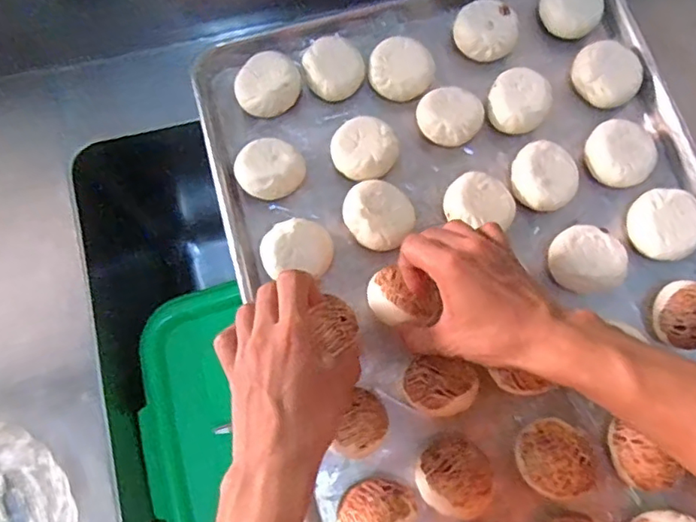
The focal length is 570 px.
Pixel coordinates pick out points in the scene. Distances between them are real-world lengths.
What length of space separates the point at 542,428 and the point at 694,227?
20.6 centimetres

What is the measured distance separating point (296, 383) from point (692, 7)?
507 millimetres

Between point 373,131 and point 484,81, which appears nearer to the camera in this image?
point 373,131

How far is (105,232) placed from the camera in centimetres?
71.6

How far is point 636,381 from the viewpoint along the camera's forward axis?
0.331m

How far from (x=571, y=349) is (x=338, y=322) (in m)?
0.164

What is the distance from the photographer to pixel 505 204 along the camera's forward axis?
1.554 ft

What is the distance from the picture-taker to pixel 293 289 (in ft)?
1.226

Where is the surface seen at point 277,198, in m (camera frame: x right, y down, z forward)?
(-0.059, -0.052, 0.476)

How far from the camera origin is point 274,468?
13.09 inches

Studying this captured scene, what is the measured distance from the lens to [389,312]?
0.447 metres

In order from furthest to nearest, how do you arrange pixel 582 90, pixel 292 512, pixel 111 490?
pixel 582 90
pixel 111 490
pixel 292 512

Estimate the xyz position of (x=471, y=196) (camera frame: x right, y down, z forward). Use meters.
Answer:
(0.102, -0.053, 0.470)

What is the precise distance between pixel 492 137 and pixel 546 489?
0.297 m

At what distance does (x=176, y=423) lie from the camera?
20.31 inches

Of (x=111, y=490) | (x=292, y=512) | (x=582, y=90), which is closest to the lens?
(x=292, y=512)

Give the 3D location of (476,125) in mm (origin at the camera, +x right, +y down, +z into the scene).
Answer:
(112, -117, 496)

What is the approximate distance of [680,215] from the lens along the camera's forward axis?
1.526 feet

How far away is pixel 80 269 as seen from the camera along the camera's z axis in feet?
1.608

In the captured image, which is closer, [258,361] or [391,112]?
[258,361]

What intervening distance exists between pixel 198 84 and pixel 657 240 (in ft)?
1.344

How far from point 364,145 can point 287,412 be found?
9.36 inches

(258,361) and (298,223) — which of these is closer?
(258,361)
